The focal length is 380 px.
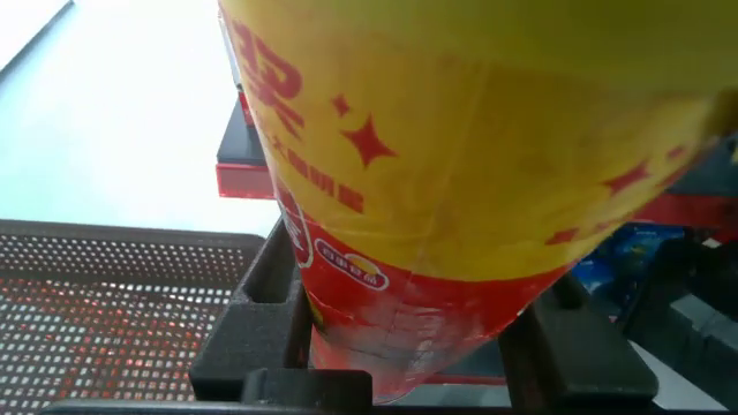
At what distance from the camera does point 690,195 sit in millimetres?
429

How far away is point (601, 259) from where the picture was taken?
0.708 meters

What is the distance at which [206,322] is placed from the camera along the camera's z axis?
0.441 m
